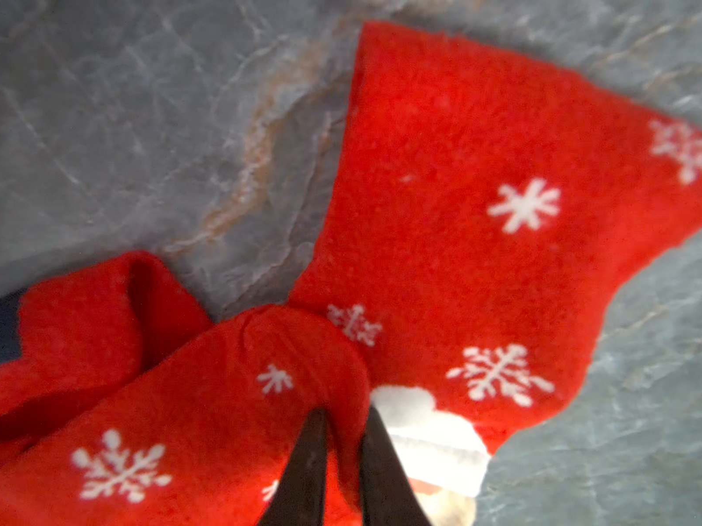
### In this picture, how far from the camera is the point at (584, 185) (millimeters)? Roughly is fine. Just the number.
65

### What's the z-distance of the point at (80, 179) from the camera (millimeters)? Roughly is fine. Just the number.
71

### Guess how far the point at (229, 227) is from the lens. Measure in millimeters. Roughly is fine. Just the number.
77

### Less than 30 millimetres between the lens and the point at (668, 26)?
nope

